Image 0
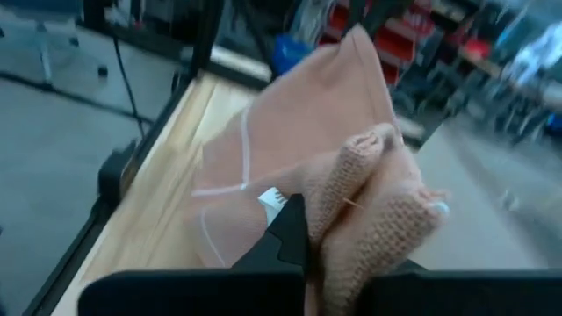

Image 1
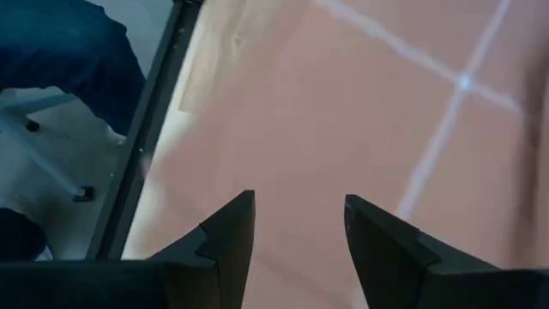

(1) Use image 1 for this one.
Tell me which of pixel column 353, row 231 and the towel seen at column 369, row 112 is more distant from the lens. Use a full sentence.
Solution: In terms of distance to the camera, between pixel column 353, row 231 and the towel seen at column 369, row 112 the larger belongs to the towel seen at column 369, row 112.
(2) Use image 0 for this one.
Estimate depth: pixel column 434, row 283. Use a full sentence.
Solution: Along the camera's viewing axis, pixel column 434, row 283 is 3.5 centimeters out.
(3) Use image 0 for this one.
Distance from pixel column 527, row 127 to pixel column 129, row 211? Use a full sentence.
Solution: The direct distance between pixel column 129, row 211 and pixel column 527, row 127 works out to 438.4 centimeters.
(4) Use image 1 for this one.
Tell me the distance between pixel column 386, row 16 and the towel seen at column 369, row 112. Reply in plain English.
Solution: Straight-line distance, pixel column 386, row 16 to the towel seen at column 369, row 112: 8.1 centimeters.
